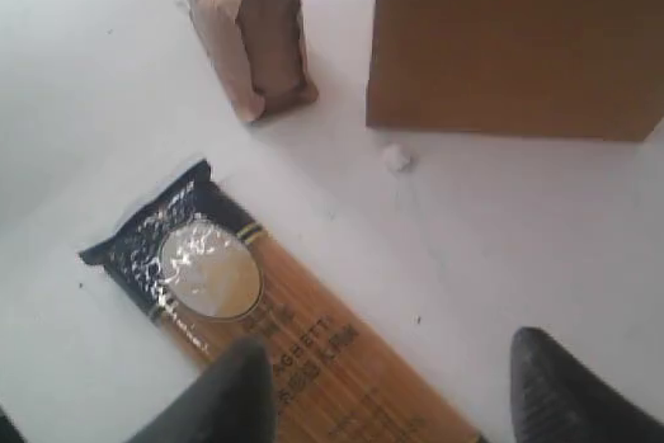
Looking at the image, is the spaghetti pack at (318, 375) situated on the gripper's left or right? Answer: Left.
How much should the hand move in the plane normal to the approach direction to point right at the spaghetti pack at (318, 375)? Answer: 3.4 centimetres to the left and 14.2 centimetres down.
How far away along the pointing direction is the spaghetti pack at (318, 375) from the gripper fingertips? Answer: ~21.0 centimetres.
